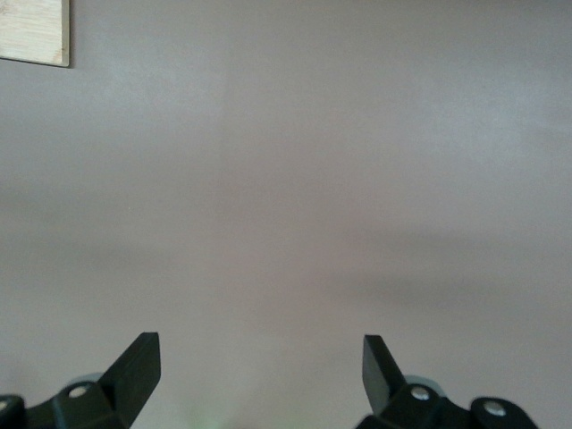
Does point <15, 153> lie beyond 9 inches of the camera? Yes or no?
yes
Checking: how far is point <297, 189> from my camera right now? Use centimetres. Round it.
55 centimetres
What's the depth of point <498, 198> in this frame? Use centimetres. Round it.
55 centimetres
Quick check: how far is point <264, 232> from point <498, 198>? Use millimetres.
379 millimetres
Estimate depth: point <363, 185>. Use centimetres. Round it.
55 centimetres
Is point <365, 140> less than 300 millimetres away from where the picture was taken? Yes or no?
no
